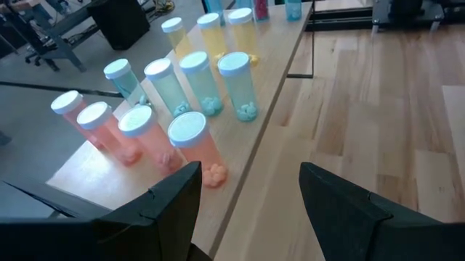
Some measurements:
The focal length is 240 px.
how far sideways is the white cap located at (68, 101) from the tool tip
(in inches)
Left 6.4 inches
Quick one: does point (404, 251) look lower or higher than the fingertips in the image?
Lower
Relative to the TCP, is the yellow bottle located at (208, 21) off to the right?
No
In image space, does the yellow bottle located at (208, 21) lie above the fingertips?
Yes
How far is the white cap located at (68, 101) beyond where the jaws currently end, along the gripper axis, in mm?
About 116 millimetres
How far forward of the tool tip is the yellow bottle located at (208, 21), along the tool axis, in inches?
About 7.6 inches
